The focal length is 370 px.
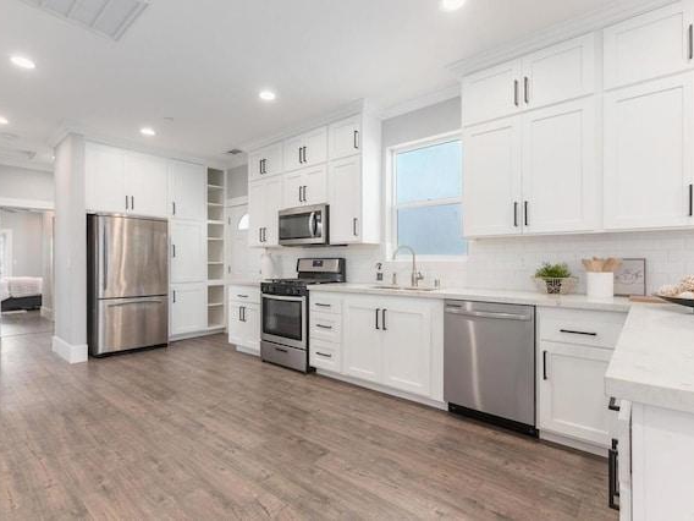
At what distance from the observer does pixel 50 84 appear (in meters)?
3.30

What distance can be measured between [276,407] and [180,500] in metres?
1.20

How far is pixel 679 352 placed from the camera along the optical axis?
96 cm

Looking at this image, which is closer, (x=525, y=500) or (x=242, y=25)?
(x=525, y=500)

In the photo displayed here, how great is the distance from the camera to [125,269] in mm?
4755

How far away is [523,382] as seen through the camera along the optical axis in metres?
2.48

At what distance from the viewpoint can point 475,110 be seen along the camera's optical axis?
2.97 m

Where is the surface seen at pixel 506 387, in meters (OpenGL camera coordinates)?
(1.08, -0.86, -2.55)

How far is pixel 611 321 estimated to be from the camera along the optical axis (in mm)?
2176

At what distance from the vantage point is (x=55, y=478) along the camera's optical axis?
2.02 metres

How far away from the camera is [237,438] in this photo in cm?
249

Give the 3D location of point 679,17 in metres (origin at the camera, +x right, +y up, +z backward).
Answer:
(1.93, 1.40, -2.20)

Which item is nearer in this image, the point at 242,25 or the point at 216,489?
the point at 216,489

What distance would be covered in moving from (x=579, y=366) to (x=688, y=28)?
2.05 m

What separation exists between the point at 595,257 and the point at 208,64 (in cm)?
325

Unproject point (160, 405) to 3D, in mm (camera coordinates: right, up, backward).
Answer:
(-1546, -1199, -3065)

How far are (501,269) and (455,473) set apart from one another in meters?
1.72

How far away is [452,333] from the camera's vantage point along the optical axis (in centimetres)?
279

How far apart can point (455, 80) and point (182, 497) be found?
11.8 feet

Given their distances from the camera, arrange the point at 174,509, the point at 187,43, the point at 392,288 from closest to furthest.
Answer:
the point at 174,509, the point at 187,43, the point at 392,288

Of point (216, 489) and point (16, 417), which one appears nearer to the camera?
point (216, 489)

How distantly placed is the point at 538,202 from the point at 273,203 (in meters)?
3.11

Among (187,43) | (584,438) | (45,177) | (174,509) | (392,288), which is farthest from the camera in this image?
(45,177)
